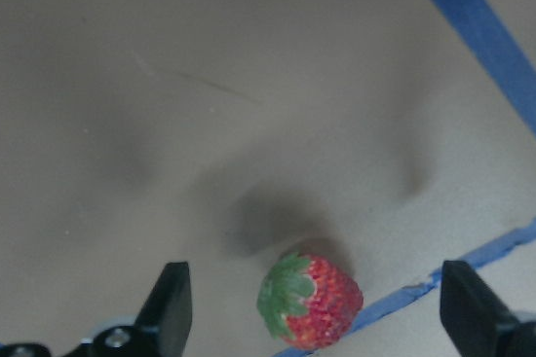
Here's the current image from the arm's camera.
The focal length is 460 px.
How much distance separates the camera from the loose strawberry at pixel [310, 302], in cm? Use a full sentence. Measured from the camera, the loose strawberry at pixel [310, 302] is 15 centimeters away.
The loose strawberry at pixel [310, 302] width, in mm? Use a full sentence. For the loose strawberry at pixel [310, 302], the width is 32 millimeters.
